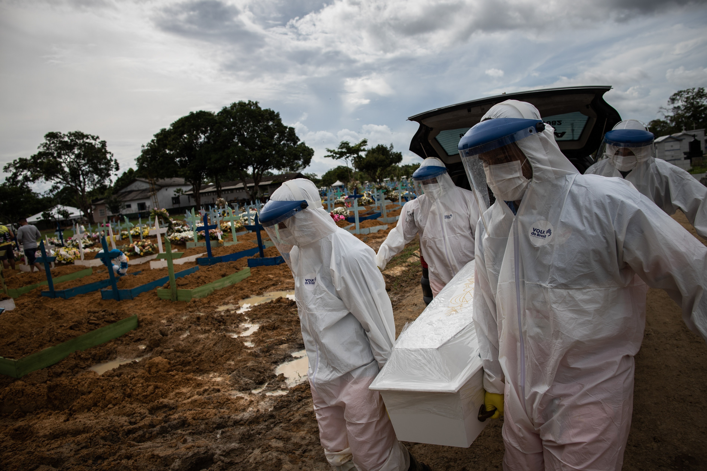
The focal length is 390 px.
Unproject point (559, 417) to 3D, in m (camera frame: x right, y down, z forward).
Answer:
(0.76, 0.67, 1.43)

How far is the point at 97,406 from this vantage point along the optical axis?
11.9 ft

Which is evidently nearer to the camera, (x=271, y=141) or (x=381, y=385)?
(x=381, y=385)

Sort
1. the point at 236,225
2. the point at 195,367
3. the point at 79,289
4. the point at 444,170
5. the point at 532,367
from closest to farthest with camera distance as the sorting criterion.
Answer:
the point at 532,367
the point at 444,170
the point at 195,367
the point at 79,289
the point at 236,225

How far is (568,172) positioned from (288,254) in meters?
1.61

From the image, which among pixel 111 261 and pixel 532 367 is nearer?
pixel 532 367

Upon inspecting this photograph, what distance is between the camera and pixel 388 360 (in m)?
1.88

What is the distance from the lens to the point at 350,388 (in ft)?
6.72

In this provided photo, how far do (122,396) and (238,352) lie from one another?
123 cm

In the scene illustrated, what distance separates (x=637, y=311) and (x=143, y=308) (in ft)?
23.5

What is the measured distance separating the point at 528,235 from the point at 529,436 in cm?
80

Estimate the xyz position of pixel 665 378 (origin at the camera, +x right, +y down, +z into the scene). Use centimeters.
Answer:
(245, 112, 306)

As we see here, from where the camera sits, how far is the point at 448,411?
1540 mm

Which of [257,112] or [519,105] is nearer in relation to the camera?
[519,105]

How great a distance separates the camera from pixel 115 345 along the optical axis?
5.21 meters

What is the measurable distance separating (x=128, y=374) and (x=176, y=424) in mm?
1428

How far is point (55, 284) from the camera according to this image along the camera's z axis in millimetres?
9383

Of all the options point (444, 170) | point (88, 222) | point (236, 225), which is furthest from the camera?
point (88, 222)

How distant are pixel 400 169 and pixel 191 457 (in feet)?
150

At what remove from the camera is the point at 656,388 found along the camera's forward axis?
2.92 m

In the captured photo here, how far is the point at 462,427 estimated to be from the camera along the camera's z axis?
1.54m

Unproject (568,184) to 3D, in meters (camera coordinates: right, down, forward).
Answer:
(0.78, -0.19, 1.42)

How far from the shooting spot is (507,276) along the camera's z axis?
1.56 m
